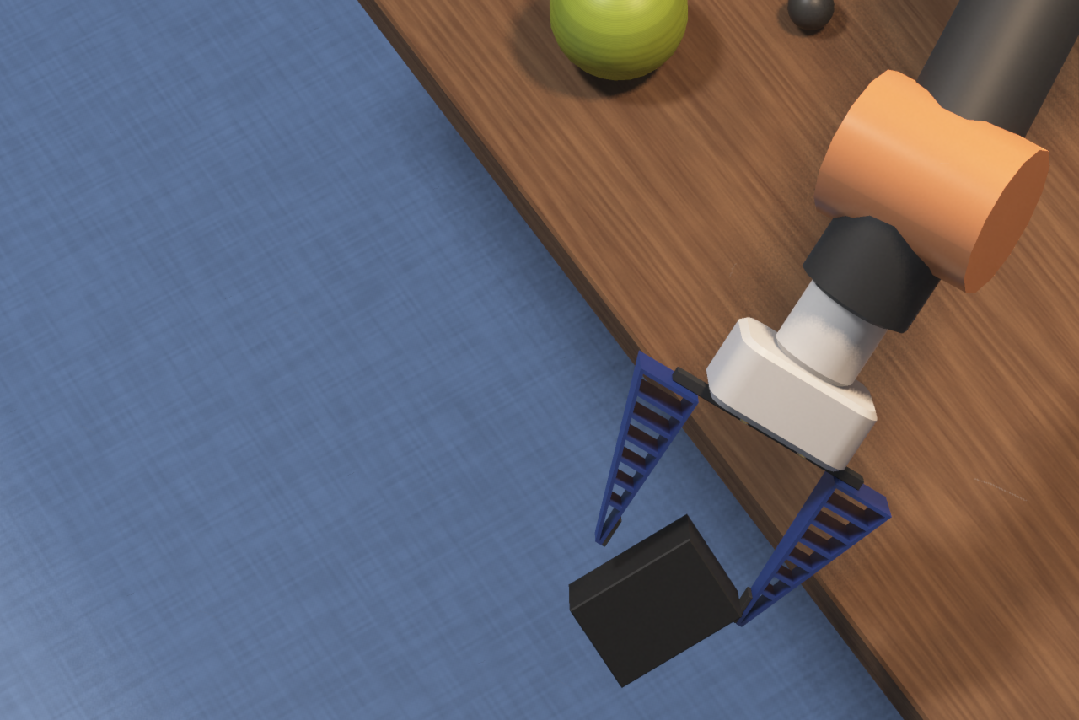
Query: Of the spot at pixel (458,80) and the box at pixel (654,600), which one is farther from the camera?
Result: The spot at pixel (458,80)
Query: For the spot at pixel (53,580) and the spot at pixel (668,409), whose distance to the camera is larger?
Result: The spot at pixel (53,580)
Query: Let me check the distance from the spot at pixel (668,409) to the box at pixel (654,600). (in metres)
Result: Approximately 0.10m
Query: Could you estimate how far the spot at pixel (718,603) is from the camera? (in metres)
Result: Approximately 1.82m
